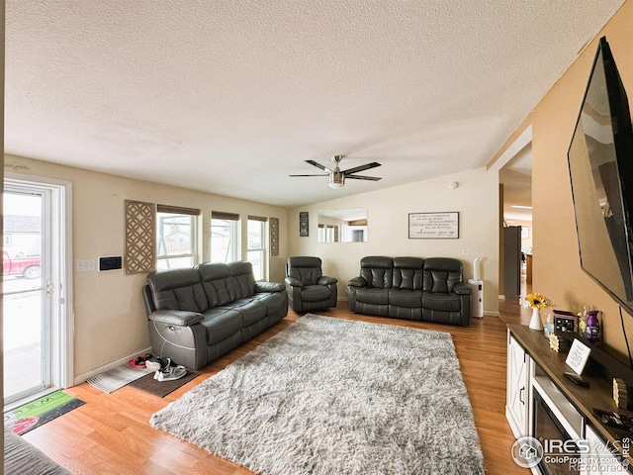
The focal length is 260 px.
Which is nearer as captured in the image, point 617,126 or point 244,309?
point 617,126

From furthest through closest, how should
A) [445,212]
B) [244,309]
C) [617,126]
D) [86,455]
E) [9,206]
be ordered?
[445,212]
[244,309]
[9,206]
[86,455]
[617,126]

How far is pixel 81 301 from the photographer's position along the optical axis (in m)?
2.54

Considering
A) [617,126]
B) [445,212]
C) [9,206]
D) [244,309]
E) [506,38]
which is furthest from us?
[445,212]

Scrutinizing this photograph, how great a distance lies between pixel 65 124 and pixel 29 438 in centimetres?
221

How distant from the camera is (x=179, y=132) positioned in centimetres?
197

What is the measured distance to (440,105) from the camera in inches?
79.0

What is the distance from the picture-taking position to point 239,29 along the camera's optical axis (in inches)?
44.0

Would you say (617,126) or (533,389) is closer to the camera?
(617,126)

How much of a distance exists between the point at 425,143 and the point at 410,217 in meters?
2.33

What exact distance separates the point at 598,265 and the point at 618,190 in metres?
0.52

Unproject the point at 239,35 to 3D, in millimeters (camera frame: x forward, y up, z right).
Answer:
(1147, 910, -345)

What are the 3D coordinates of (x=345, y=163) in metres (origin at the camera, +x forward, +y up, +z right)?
(3.30, 0.95, 0.38)

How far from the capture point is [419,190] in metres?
4.96

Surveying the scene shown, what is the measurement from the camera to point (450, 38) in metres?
1.30

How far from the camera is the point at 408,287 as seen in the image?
4.68 meters

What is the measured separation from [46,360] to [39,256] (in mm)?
995

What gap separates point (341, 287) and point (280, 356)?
298 centimetres

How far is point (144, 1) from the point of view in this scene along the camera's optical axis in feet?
3.11

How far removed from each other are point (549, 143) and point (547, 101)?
0.34 metres

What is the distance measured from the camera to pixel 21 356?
2428 mm

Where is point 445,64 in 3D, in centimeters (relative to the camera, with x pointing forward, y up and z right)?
(151, 102, 76)

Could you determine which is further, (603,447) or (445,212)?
(445,212)
